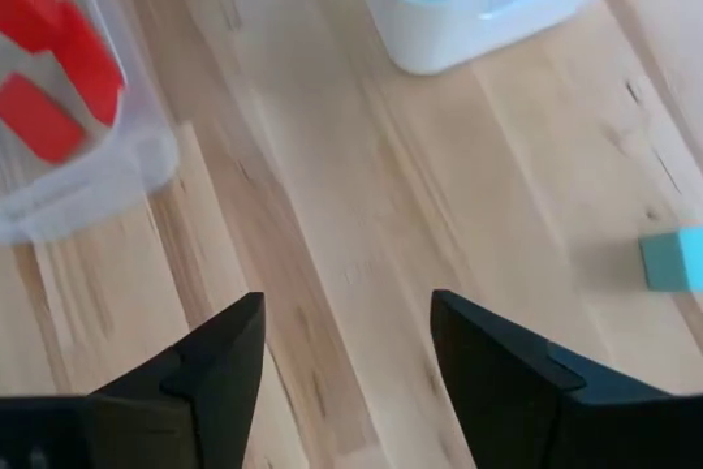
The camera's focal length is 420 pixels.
In the camera's view, which way, right or left, should the small teal block at (682, 253) be pushed to move it away from the gripper? right
A gripper sweeps horizontally across the image from the right edge to the left edge. Which does it pass first, the red block at (25, 108) or the small teal block at (682, 253)? the small teal block
